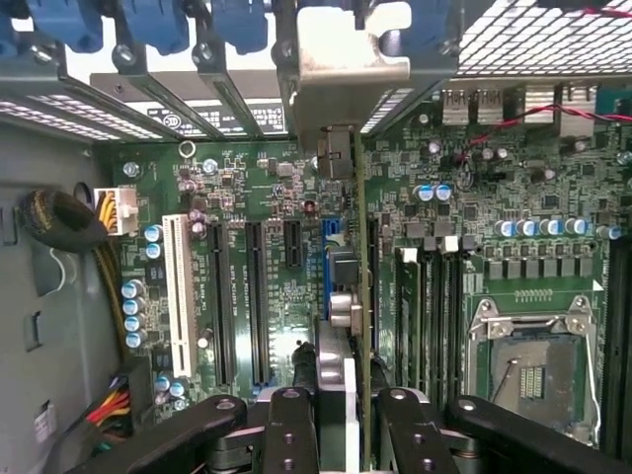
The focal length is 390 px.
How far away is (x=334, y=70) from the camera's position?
0.092m

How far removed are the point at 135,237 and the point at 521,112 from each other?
20.6 centimetres

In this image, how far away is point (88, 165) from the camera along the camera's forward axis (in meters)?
0.195

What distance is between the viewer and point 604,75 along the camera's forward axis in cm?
17.2

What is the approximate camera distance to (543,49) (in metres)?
0.141

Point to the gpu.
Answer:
[341, 297]

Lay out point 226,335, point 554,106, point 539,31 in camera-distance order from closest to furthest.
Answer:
point 539,31
point 554,106
point 226,335

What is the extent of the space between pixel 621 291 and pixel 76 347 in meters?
0.290

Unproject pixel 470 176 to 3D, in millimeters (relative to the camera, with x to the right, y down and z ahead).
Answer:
(85, -36, 212)

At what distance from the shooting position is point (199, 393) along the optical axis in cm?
21.8

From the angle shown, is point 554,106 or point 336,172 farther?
point 554,106

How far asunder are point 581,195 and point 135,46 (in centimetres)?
22.9

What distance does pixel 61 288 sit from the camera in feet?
0.565

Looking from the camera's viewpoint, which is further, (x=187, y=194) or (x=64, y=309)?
(x=187, y=194)

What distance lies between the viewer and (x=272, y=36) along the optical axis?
97mm

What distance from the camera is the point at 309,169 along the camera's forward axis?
0.209m

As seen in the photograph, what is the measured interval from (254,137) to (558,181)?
0.553 feet

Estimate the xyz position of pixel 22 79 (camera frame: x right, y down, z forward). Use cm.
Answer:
(-7.5, -4.1, 9.8)

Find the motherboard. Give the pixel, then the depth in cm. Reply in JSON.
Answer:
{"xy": [276, 197], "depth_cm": 21.0}
